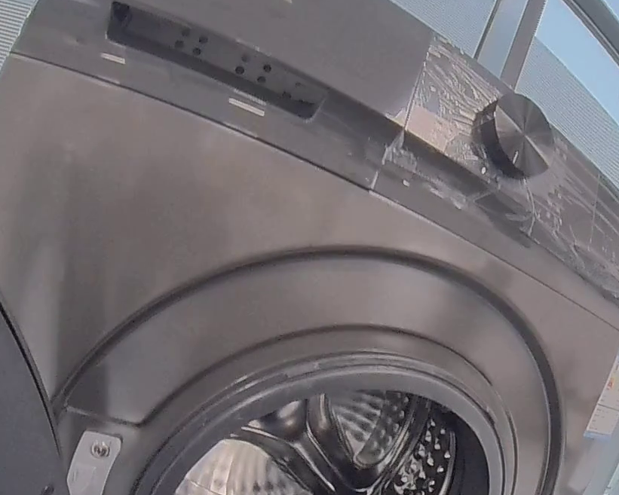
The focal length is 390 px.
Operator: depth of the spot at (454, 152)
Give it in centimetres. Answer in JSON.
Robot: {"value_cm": 23.7}
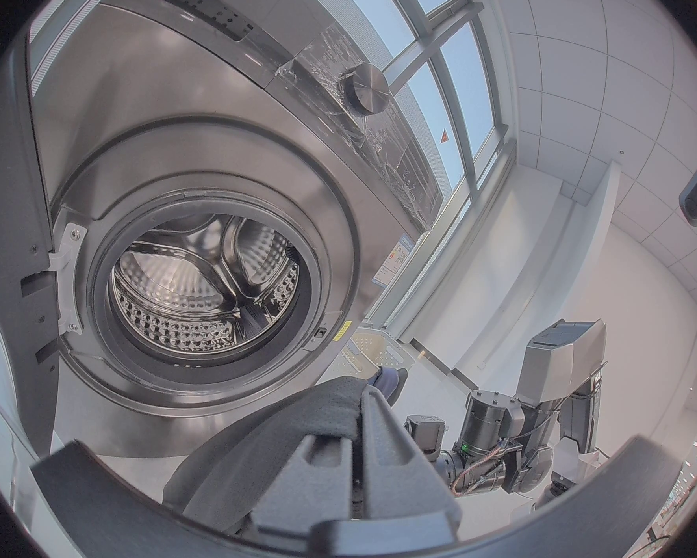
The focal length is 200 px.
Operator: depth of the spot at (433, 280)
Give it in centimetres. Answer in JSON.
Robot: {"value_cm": 208.3}
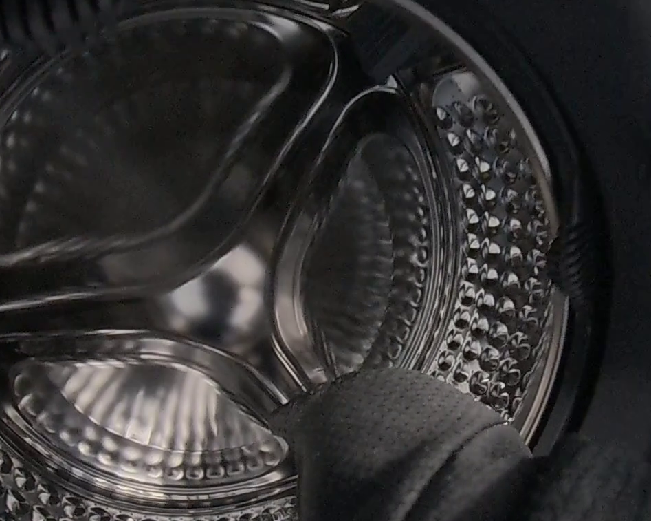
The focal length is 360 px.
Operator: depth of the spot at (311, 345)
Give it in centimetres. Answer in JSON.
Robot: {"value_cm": 35.0}
